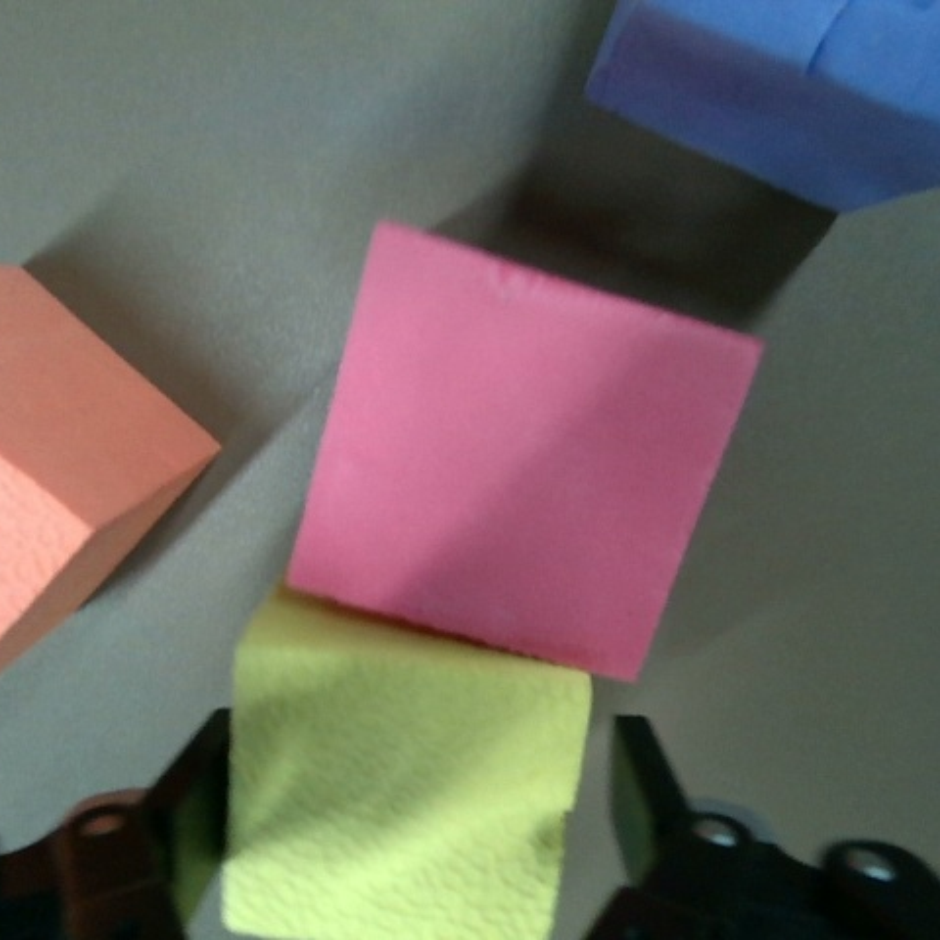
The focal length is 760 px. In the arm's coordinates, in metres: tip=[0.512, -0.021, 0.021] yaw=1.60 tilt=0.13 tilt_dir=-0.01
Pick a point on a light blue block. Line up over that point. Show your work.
Light blue block: pixel (852, 102)
Where the gripper would land: (430, 765)
Gap right in the picture: about 0.067 m
Gap up in the picture: about 0.124 m
Picture right, in the arm's axes = (cos(yaw), sin(yaw)) = (cos(1.60), sin(1.60)) = (-0.029, 1.000)
Picture up, in the arm's axes = (-sin(yaw), cos(yaw)) = (-1.000, -0.029)
Move = gap right * picture right + gap up * picture up = 0.067 * (-0.029, 1.000) + 0.124 * (-1.000, -0.029) = (-0.126, 0.063) m
Goal = tip + move = (0.512, -0.021) + (-0.126, 0.063) = (0.386, 0.042) m
Distance to move = sqrt((-0.126)^2 + 0.063^2) = 0.141 m
Lined up to begin with (within 0.02 m)? 0.141 >= 0.02, so no
